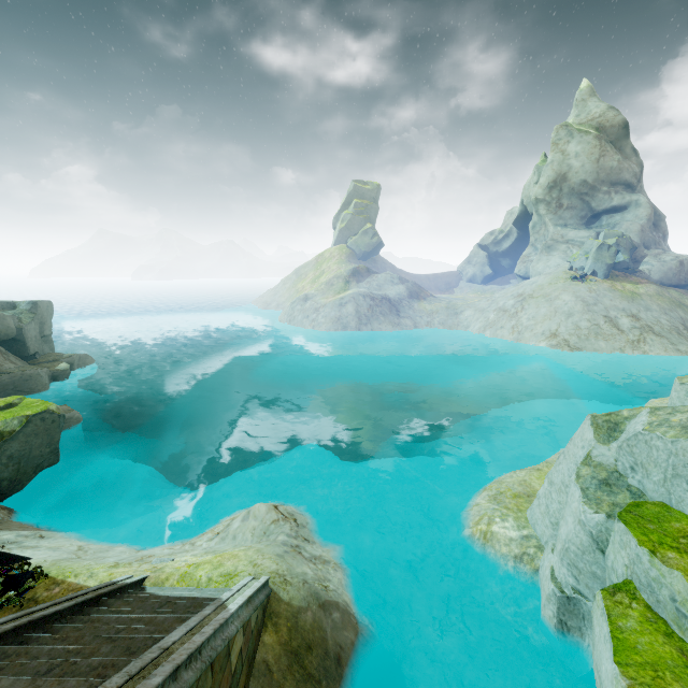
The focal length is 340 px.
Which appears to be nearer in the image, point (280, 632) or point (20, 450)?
point (280, 632)

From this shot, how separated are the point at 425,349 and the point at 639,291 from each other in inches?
916

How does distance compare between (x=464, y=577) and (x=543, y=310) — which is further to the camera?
(x=543, y=310)

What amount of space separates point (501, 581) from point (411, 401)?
75.7 feet

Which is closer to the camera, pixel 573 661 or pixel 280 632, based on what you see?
pixel 280 632

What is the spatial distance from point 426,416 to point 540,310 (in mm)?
19529

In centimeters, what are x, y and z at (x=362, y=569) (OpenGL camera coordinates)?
(52, -623, -952)

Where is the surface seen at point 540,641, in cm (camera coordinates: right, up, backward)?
(447, -677, -784)

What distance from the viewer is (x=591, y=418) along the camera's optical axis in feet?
27.5

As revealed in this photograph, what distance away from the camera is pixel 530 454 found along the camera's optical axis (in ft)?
52.9

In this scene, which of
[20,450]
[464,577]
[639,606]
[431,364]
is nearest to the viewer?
[639,606]

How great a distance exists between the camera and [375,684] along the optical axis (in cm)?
700

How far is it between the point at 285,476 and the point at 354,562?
501 centimetres

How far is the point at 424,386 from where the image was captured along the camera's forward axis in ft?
113

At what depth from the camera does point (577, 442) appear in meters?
8.64

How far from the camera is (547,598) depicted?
7.77 metres

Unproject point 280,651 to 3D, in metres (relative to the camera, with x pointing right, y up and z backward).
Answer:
(-1.13, -5.46, -6.09)

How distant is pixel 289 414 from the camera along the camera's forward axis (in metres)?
33.8

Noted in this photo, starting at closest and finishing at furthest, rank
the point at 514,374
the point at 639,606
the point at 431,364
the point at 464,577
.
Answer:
the point at 639,606, the point at 464,577, the point at 514,374, the point at 431,364

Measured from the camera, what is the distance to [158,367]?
179 feet

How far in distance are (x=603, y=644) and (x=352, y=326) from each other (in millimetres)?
39156

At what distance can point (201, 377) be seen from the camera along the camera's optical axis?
145ft

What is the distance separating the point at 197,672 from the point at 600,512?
24.7ft
